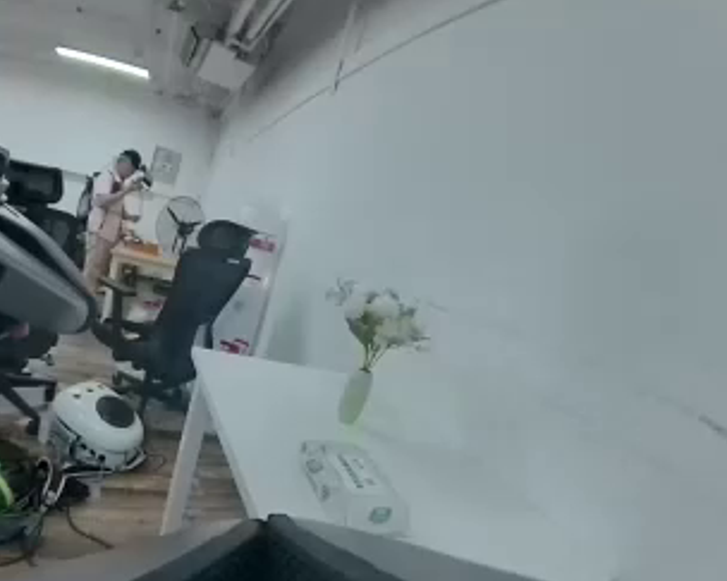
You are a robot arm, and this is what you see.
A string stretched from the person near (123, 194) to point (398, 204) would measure 2.78 m.
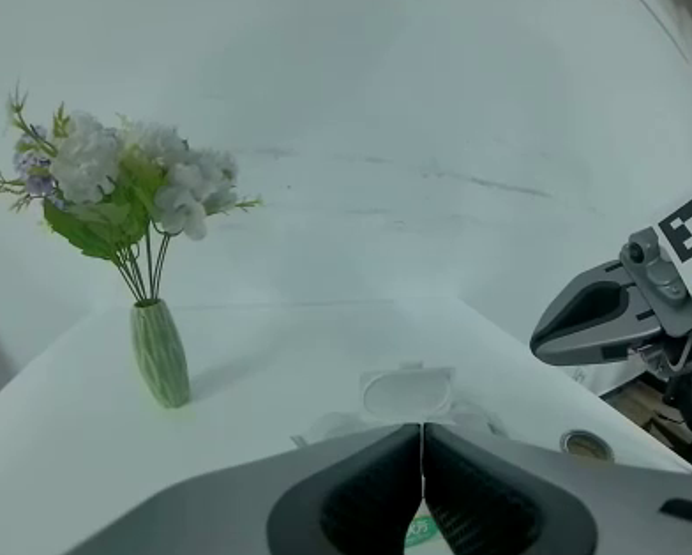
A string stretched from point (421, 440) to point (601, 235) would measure 1.18 m.
